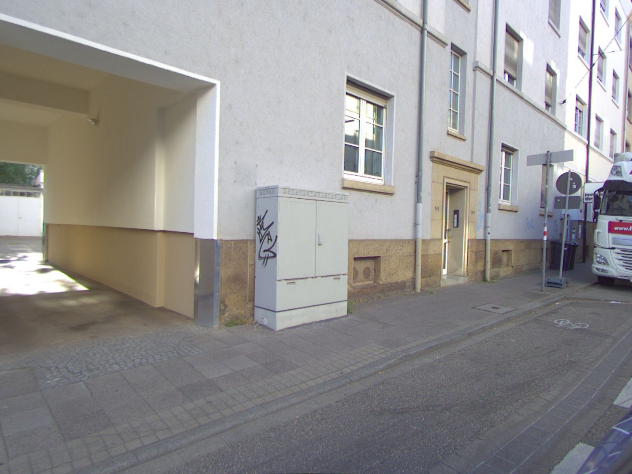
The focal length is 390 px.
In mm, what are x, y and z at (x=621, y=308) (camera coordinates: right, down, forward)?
(5997, 1346, 7805)

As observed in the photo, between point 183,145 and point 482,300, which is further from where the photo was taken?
point 482,300

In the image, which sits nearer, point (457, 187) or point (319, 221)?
point (319, 221)

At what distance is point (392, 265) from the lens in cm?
777

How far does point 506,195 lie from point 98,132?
11.7m

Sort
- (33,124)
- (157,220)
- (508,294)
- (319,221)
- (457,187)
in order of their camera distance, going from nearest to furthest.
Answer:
1. (319,221)
2. (157,220)
3. (508,294)
4. (457,187)
5. (33,124)

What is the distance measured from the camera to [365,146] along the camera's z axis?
7392mm

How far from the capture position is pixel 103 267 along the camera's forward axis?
8.37 meters

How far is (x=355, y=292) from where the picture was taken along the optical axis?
23.0 ft

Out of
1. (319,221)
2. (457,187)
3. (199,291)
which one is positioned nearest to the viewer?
(199,291)

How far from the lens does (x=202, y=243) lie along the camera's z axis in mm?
5148

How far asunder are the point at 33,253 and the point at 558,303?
17092 millimetres

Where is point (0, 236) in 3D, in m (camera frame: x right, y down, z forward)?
(-17.99, -0.05, 22.13)

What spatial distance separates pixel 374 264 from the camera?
7.63 m

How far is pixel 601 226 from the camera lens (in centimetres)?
1094

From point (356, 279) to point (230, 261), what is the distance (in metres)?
2.83

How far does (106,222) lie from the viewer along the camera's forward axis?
795 cm

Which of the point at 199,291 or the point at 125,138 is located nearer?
the point at 199,291

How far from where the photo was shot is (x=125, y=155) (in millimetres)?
7138

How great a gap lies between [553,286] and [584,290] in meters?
0.64

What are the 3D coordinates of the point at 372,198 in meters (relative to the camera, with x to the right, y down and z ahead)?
(1.05, -0.70, 7.33)

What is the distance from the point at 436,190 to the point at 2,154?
40.7ft

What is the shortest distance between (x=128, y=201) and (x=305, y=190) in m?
3.61
